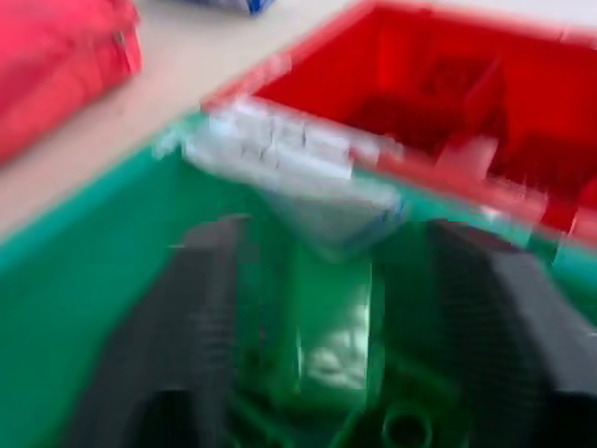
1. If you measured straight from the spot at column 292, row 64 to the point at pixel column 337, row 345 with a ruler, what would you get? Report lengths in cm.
Approximately 13.1 cm
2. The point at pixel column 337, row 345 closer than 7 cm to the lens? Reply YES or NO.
NO
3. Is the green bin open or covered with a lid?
Open.
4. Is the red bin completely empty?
No, it has things in it.
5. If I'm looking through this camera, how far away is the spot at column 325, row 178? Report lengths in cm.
Approximately 15.1 cm
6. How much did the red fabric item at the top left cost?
I can't tell its price from the photo.
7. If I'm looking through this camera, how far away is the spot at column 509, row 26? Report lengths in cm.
Approximately 22.9 cm
